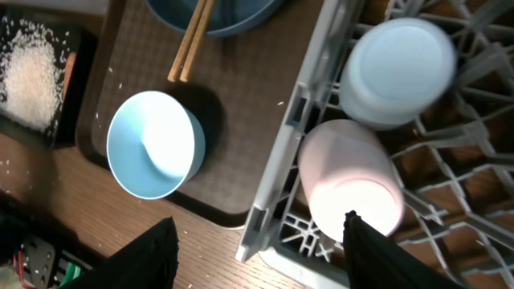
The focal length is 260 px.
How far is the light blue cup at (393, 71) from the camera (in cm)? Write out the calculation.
Real size ≈ 5.6 cm
Edges: (360, 38), (428, 106)
Size in the image = √((428 - 360)² + (106 - 38)²) = 96 px
Depth = focal length × real size / size in the image = 260 × 5.6 / 96 = 15.2 cm
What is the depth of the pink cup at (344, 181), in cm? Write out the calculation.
Real size ≈ 6.2 cm
Edges: (305, 193), (393, 167)
Size in the image = √((393 - 305)² + (193 - 167)²) = 92 px
Depth = focal length × real size / size in the image = 260 × 6.2 / 92 = 17.5 cm
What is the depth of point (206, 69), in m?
0.318
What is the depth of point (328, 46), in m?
0.193
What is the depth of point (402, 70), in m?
0.150
